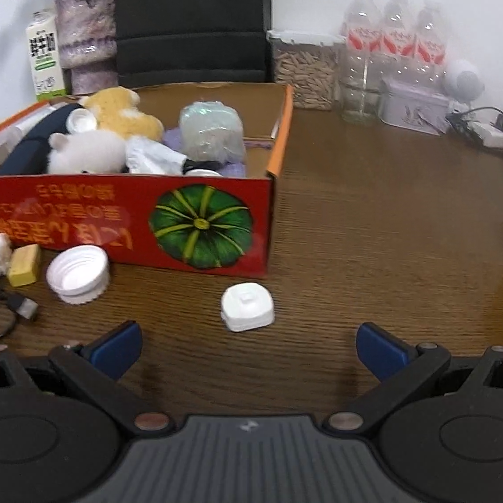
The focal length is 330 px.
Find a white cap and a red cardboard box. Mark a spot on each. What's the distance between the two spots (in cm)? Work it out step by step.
White cap: pixel (248, 305), depth: about 17.6 cm
Red cardboard box: pixel (184, 223), depth: about 17.8 cm
Offset across the image: about 5.7 cm
Depth offset = 17.8 - 17.6 = 0.2 cm
Total distance = sqrt(offset across the image^2 + depth offset^2) = sqrt(5.7^2 + 0.2^2) = 5.7 cm
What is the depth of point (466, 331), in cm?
16.7
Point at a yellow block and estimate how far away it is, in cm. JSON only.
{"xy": [26, 257], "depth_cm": 19.8}
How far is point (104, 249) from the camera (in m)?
0.20
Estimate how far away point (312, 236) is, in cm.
23.8
